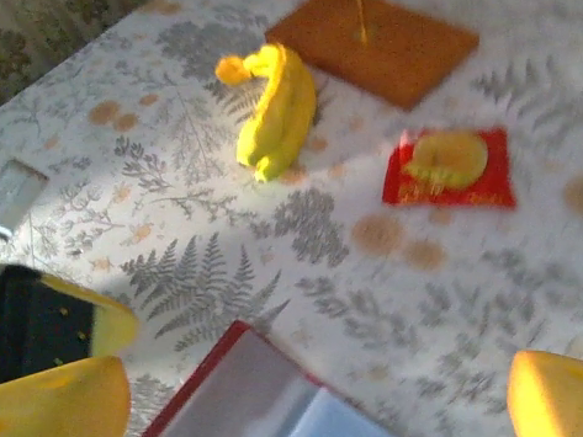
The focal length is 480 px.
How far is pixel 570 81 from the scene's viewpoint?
0.437m

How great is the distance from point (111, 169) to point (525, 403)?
48.2 cm

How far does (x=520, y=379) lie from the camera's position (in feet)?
0.293

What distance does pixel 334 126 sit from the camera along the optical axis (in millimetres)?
470

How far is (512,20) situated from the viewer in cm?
50.2

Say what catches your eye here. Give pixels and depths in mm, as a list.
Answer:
- holder [279,424]: 320 mm

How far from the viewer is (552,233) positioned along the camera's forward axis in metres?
0.359

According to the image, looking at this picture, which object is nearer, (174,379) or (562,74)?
(174,379)

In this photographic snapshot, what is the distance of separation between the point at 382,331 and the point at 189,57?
16.36 inches

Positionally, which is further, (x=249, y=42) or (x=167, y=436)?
(x=249, y=42)

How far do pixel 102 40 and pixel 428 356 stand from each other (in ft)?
1.913

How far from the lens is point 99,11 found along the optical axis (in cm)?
71.9

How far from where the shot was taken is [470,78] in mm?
467

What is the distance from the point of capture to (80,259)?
0.445 m

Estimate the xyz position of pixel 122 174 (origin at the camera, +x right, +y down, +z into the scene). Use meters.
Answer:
(-0.171, -0.046, 0.495)

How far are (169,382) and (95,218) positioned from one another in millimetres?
188

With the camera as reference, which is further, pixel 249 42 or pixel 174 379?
pixel 249 42

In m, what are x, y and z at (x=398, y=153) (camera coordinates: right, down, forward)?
(0.094, -0.057, 0.415)
